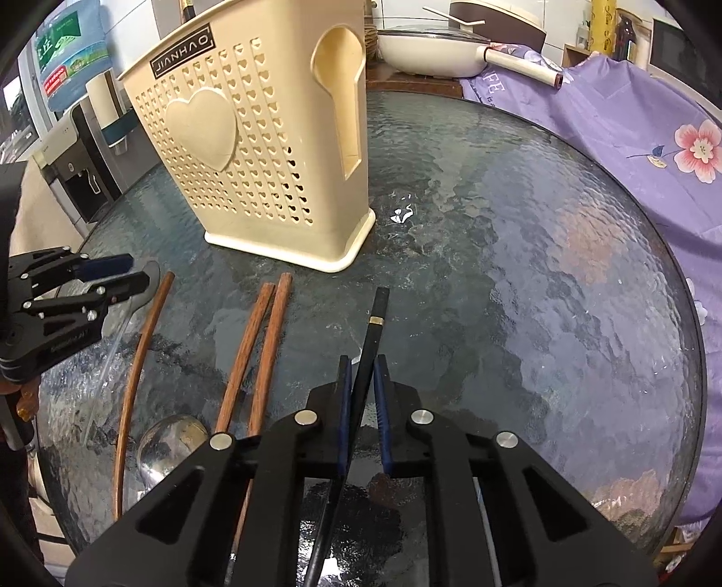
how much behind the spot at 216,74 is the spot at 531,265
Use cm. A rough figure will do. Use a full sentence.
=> From the viewpoint, the spot at 531,265 is farther than the spot at 216,74 by approximately 8 cm.
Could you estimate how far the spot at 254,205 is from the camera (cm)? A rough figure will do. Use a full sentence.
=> As far as I can tell, the spot at 254,205 is 15 cm from the camera.
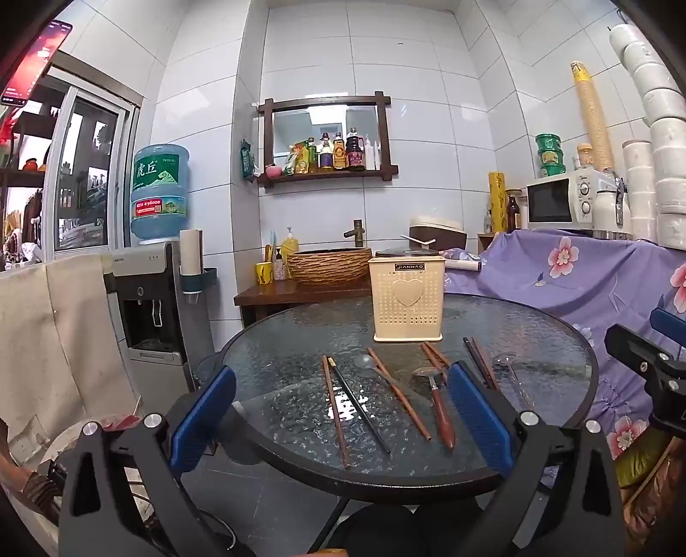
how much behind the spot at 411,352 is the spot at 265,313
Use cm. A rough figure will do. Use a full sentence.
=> From the viewpoint, the spot at 265,313 is farther than the spot at 411,352 by approximately 62 cm.
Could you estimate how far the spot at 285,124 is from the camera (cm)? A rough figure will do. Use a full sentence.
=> As far as I can tell, the spot at 285,124 is 132 cm from the camera.
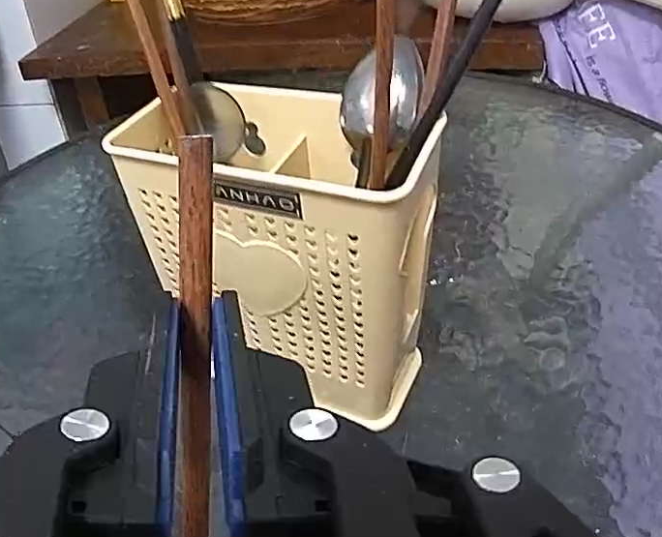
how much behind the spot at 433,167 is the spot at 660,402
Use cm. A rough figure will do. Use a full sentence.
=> From the viewpoint, the spot at 660,402 is farther than the spot at 433,167 by approximately 6 cm.
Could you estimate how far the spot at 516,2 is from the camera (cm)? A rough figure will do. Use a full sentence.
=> As far as I can tell, the spot at 516,2 is 69 cm from the camera.
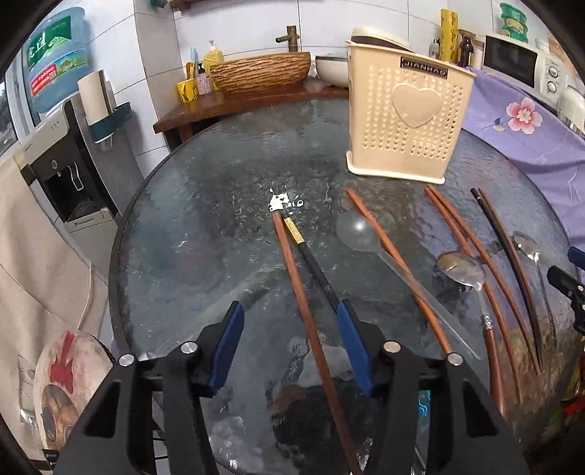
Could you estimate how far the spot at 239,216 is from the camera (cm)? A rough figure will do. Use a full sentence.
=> As far as I can tell, the spot at 239,216 is 22 cm from the camera.
